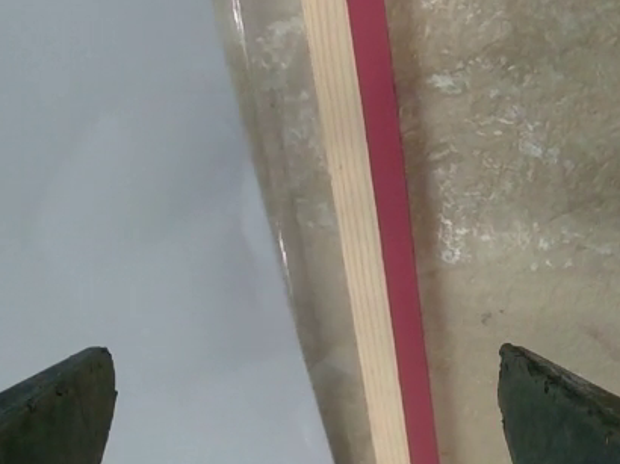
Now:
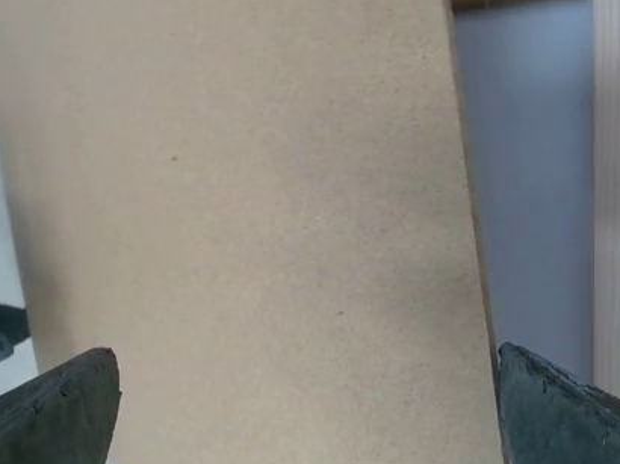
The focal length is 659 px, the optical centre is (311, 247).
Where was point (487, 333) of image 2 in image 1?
moved
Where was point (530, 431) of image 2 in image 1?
on the gripper
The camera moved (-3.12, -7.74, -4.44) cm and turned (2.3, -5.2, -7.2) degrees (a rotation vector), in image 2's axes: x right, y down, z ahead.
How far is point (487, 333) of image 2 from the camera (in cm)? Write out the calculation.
Match in image 1: it moved, so can't triangulate
Depth by eye ≈ 15.1 cm
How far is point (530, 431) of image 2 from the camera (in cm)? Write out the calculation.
Match in image 1: it moves with the camera, so can't triangulate
Depth by eye ≈ 12.2 cm
